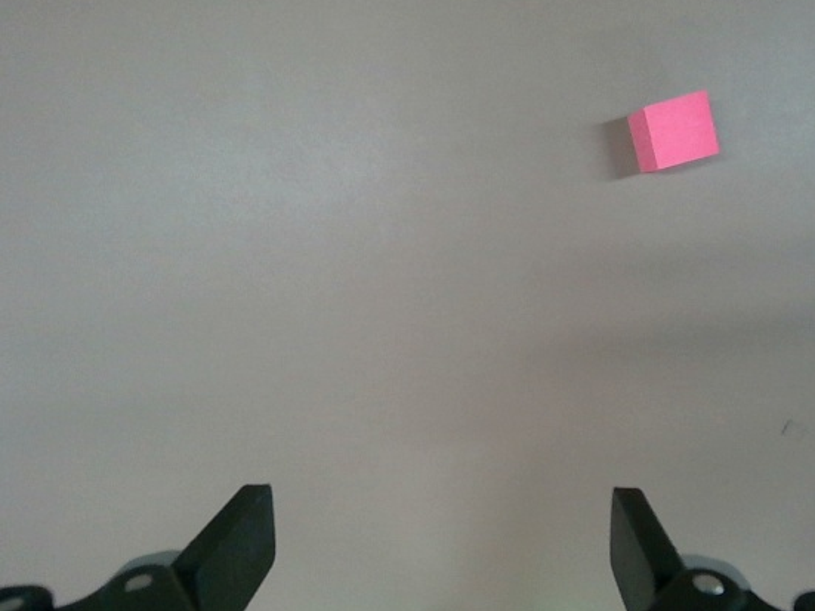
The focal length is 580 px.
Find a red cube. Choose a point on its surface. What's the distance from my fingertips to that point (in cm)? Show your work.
Where the fingertips would meet: at (442, 520), depth ≈ 16.4 cm
Red cube: at (672, 130), depth ≈ 52.5 cm
Ahead = object depth - fingertip depth = 52.5 - 16.4 = 36.1 cm
Right of the fingertips ≈ 18.9 cm
Down from the fingertips ≈ -22.1 cm
Distance = √(ahead² + right² + down²) = √(36.1² + 18.9² + (-22.1)²) = 46.4 cm
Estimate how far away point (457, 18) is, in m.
0.564
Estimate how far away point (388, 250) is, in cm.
60.6
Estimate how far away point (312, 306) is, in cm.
61.6
